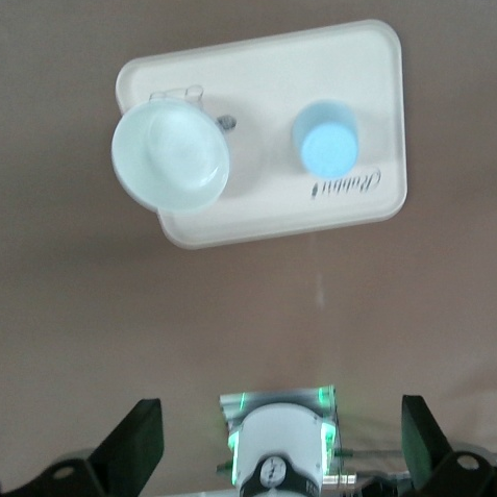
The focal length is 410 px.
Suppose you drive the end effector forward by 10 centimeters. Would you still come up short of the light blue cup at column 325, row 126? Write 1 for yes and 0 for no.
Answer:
1
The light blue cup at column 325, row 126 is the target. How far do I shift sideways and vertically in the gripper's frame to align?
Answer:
2.5 centimeters to the right, 16.1 centimeters up
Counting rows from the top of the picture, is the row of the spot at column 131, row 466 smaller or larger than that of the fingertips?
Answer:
larger
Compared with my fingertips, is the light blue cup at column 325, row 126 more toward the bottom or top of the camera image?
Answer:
top
